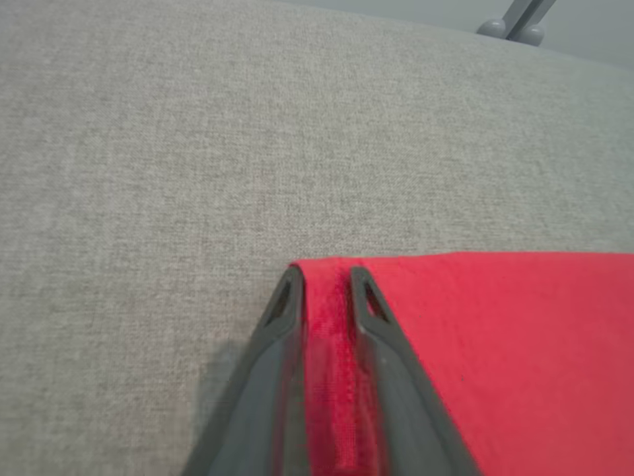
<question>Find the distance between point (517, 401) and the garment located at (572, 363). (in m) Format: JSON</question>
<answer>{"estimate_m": 0.029}</answer>
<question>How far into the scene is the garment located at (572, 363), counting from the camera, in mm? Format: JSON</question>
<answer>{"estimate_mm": 106}</answer>
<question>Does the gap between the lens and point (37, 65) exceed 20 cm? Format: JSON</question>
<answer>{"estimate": false}</answer>
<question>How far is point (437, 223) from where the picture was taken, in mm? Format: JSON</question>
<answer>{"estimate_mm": 133}</answer>
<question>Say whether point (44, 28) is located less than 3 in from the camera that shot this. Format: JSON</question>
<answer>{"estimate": false}</answer>
